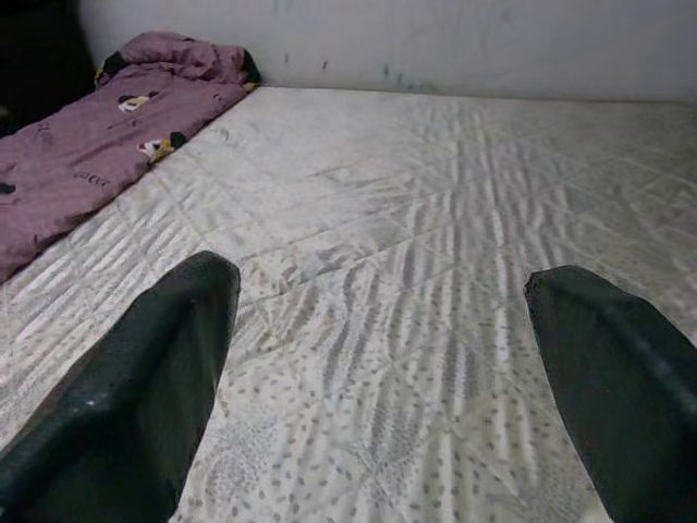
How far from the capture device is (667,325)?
70 millimetres

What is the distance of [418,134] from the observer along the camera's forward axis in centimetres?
103.5

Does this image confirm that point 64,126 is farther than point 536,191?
Yes

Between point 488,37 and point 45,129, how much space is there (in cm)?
112.7

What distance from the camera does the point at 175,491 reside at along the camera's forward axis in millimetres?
72

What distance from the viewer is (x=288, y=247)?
70.5cm

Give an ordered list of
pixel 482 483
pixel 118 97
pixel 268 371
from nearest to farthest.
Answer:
pixel 482 483, pixel 268 371, pixel 118 97

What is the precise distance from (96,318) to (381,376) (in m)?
0.394

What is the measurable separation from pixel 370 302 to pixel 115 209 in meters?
0.528

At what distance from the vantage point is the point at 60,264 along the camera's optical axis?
0.695 meters

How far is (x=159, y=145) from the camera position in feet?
3.192

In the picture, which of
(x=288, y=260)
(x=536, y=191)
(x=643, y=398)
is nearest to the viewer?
(x=643, y=398)

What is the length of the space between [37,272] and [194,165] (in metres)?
0.374

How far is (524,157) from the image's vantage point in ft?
3.066

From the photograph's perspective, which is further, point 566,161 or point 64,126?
point 64,126

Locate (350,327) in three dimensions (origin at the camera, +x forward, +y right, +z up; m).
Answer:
(0.570, 0.001, -0.088)

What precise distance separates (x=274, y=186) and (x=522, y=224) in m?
0.457

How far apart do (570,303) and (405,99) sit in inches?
48.09

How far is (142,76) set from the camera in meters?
1.278

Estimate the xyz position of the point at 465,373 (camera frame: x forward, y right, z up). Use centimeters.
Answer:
(51.0, 13.4, -13.1)

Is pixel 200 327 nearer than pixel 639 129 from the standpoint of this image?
Yes

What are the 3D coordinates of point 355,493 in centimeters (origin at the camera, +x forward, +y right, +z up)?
(40.9, 0.6, -21.6)

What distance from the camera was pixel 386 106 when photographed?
117.6 cm
